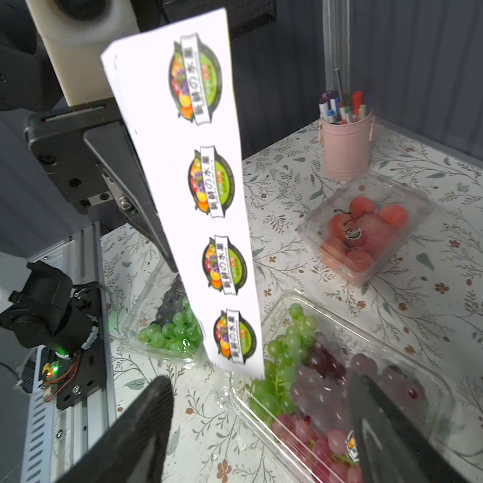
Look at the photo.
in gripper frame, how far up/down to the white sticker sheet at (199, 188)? Go 6.1 cm up.
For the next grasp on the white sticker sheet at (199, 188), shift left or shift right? I'd say left.
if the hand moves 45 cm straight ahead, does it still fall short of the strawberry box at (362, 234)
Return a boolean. False
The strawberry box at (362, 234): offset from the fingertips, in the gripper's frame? It's 14.0 cm right, 8.6 cm down and 29.4 cm forward.
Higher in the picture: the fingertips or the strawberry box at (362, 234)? The strawberry box at (362, 234) is higher in the picture.
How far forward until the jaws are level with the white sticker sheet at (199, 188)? 2.4 cm along the approach axis.
